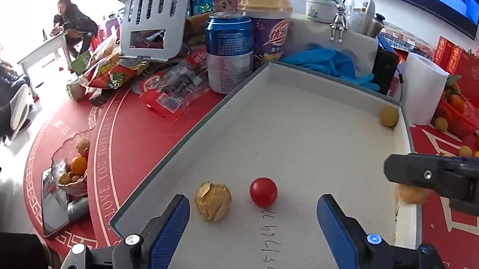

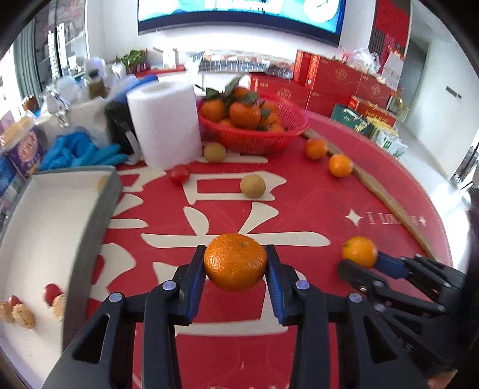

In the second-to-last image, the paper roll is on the right.
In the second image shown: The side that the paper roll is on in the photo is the left.
